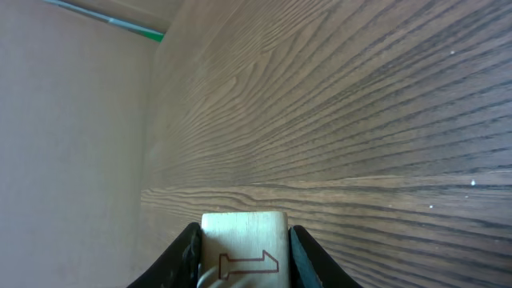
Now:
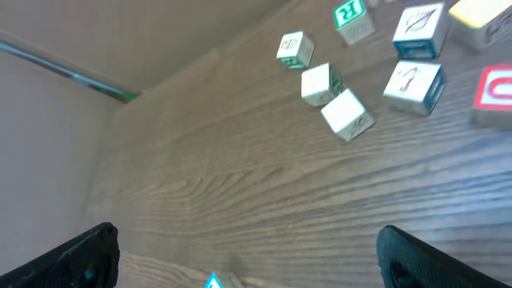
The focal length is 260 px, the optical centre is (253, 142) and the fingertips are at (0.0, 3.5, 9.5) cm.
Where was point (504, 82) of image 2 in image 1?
out of view
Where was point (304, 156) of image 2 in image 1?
out of view
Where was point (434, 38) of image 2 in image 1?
out of view
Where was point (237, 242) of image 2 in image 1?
[327, 125]
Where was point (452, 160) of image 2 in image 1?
out of view
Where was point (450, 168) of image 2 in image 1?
out of view
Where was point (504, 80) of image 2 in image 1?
out of view
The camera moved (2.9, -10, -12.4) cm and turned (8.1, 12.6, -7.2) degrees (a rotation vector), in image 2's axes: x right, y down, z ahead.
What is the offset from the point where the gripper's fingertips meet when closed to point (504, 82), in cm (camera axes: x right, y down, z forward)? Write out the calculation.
Match in image 1: out of view, so can't triangulate
Depth ≈ 15.9 cm
Right of the camera ≈ 15.5 cm
Down from the camera ≈ -3.7 cm
From the fingertips = (right, down, depth) - fingertips = (15.5, -3.7, 15.9) - (0.0, 3.5, 9.5) = (15.5, -7.2, 6.4) cm
Between the fingers? no
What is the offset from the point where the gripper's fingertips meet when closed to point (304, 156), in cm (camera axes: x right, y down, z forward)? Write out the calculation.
Match in image 1: out of view, so can't triangulate
Depth ≈ 27.9 cm
Right of the camera = (x - centre x) × depth / focal length = (304 - 253) × 27.9 / 260 = 5.5 cm
Down from the camera = (y - centre y) × depth / focal length = (156 - 142) × 27.9 / 260 = 1.5 cm
From the fingertips = (right, down, depth) - fingertips = (5.5, 1.5, 27.9) - (0.0, 3.5, 9.5) = (5.5, -2.0, 18.4) cm
Between the fingers? no
